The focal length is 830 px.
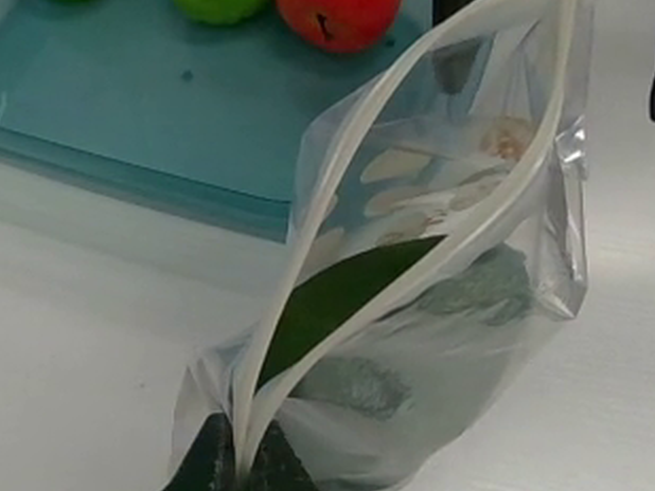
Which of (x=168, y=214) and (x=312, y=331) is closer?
(x=312, y=331)

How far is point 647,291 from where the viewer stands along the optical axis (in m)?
0.475

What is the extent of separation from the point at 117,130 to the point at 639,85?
1.075 feet

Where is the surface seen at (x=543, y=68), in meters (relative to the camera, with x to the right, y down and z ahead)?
(0.038, -0.031, 0.153)

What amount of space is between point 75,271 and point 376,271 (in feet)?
1.275

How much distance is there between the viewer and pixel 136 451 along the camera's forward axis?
44.7 cm

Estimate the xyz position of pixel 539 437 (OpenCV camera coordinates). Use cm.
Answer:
(11.2, 10.3, 44.1)

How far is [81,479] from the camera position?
0.441m

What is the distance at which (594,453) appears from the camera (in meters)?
0.436

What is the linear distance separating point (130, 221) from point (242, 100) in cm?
10.7

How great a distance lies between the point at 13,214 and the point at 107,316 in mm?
98

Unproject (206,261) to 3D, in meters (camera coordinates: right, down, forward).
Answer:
(-0.073, 0.010, 0.496)

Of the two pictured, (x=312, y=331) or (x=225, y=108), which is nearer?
(x=312, y=331)

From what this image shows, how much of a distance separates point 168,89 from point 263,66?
0.064 m

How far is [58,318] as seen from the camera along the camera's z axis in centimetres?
48.5

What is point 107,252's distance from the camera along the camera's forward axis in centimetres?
50.2

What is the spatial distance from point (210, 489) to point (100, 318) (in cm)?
39.8

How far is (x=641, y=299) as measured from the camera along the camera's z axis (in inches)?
18.61

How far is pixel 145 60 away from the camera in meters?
0.561

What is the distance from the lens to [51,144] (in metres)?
0.439
